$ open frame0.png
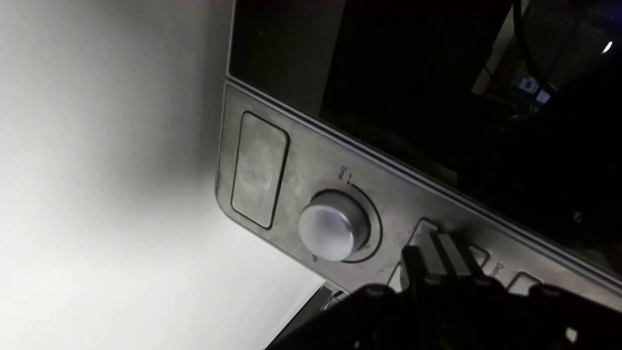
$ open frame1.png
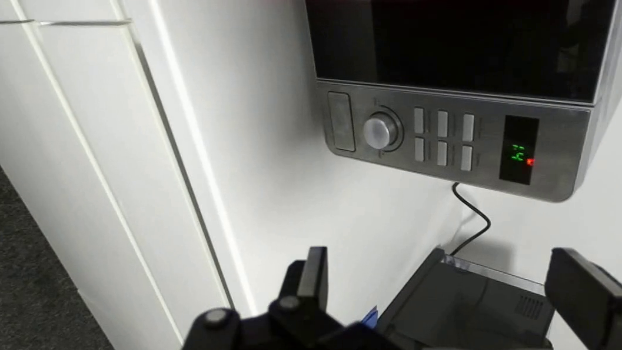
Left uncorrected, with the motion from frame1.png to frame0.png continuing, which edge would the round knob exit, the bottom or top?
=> Bottom
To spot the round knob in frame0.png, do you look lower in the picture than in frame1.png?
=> Yes
